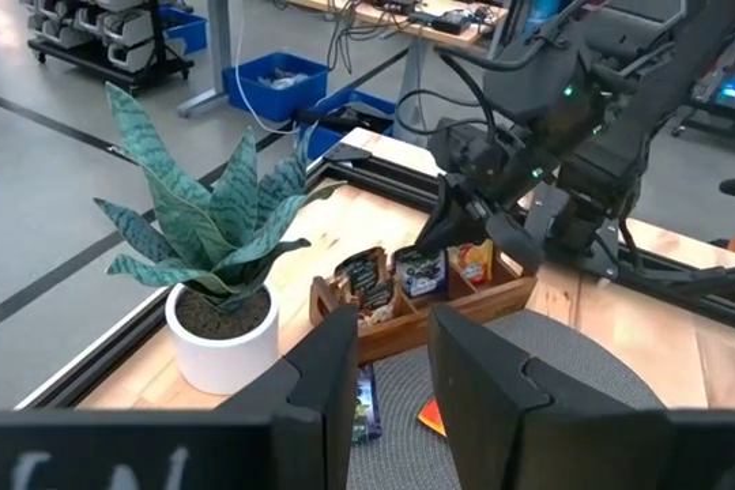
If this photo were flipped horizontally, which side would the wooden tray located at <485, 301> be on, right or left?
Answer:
Left
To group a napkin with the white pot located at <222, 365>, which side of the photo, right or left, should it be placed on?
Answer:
Left
